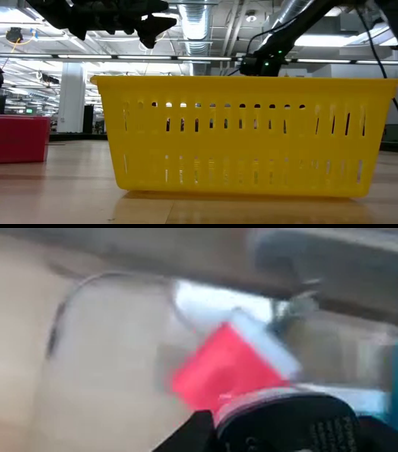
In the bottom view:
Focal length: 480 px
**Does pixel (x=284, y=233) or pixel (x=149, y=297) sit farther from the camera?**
Pixel (x=149, y=297).

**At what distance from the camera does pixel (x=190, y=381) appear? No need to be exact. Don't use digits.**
One hundred fifty-four millimetres.

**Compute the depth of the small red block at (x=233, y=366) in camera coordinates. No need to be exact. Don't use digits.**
One hundred fifty millimetres.

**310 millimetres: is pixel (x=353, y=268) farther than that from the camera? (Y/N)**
N.

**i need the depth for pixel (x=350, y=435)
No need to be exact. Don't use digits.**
Ninety-three millimetres.

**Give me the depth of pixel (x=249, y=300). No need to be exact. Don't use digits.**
One hundred eighty-two millimetres.

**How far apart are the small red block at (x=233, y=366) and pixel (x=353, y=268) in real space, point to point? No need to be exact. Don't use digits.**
Fifty-four millimetres.

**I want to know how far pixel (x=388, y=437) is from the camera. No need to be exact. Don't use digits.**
Eighty-eight millimetres.

